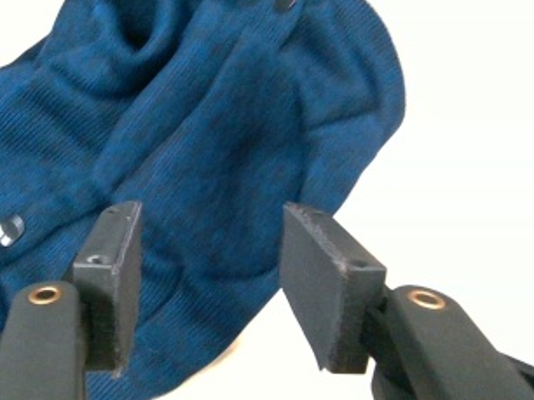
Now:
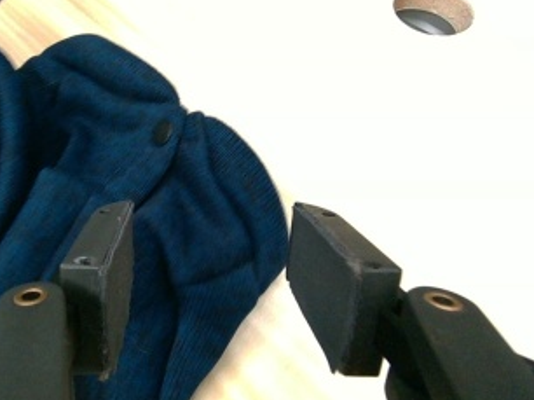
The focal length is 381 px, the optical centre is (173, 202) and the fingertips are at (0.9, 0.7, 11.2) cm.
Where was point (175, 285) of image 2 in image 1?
[308, 125]
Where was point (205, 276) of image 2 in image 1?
[338, 115]
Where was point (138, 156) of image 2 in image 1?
[263, 22]
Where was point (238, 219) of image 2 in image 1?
[363, 70]
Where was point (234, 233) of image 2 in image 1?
[359, 83]
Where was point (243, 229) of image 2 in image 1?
[367, 80]
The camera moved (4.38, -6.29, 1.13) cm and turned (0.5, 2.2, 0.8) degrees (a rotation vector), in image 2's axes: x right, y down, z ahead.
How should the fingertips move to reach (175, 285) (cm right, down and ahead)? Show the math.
Same point in image 1: (308, 125)
Lens distortion: small
Corrected for the turn = (308, 125) rotated by (-0.5, -2.2, -0.8) degrees = (290, 128)
Disparity in y = 128 - 285 = -157 px
Pixels from centre = 128 - 202 = -74 px
Depth = (focal length * move down - pixels from centre * move ahead) / disparity = (381 * (-6.29) - (-74) * 1.13) / (-157) = (-2396.49 - (-83.62)) / (-157) = -2312.87 / (-157) = 14.7 cm
Right of the camera = (x - centre x) * depth / focal length = (175 - 173) * 14.7 / 381 = 0.1 cm
Down from the camera = (y - centre y) * depth / focal length = (285 - 202) * 14.7 / 381 = 3.2 cm
Offset = (right, down, depth) - fingertips = (0.1, 3.2, 14.7) - (0.9, 0.7, 11.2) = (-0.8, 2.5, 3.5) cm
Is that point where the fingertips would close? no
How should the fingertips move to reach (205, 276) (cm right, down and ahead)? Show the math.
Same point in image 1: (338, 115)
Lens distortion: small
Corrected for the turn = (338, 115) rotated by (-0.5, -2.2, -0.8) degrees = (319, 118)
Disparity in y = 118 - 276 = -158 px
Pixels from centre = 118 - 202 = -84 px
Depth = (focal length * move down - pixels from centre * move ahead) / disparity = (381 * (-6.29) - (-84) * 1.13) / (-158) = (-2396.49 - (-94.92)) / (-158) = -2301.57 / (-158) = 14.6 cm
Right of the camera = (x - centre x) * depth / focal length = (205 - 173) * 14.6 / 381 = 1.2 cm
Down from the camera = (y - centre y) * depth / focal length = (276 - 202) * 14.6 / 381 = 2.8 cm
Offset = (right, down, depth) - fingertips = (1.2, 2.8, 14.6) - (0.9, 0.7, 11.2) = (0.3, 2.1, 3.4) cm
Is that point where the fingertips would close? no
